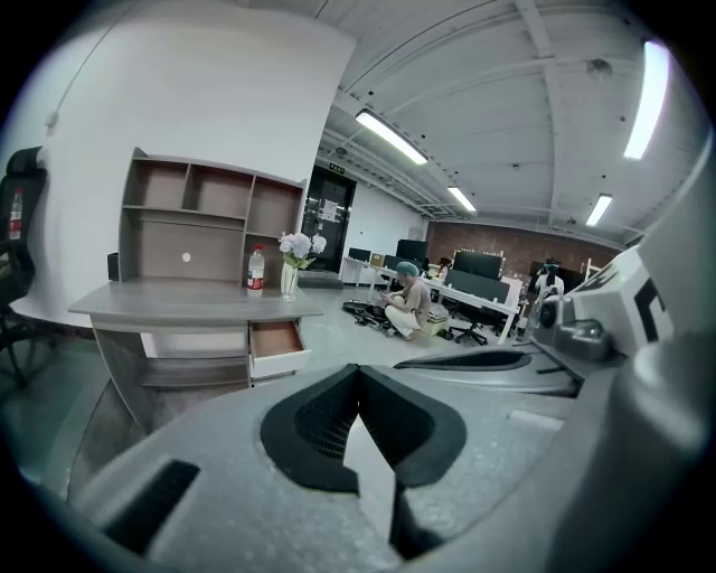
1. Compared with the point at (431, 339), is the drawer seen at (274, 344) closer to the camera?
yes
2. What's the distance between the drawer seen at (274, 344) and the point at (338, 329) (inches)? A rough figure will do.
about 58 inches
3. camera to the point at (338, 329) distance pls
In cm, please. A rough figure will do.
about 202 centimeters
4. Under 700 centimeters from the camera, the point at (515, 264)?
yes
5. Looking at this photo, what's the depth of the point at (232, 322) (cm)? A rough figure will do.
about 50 centimeters
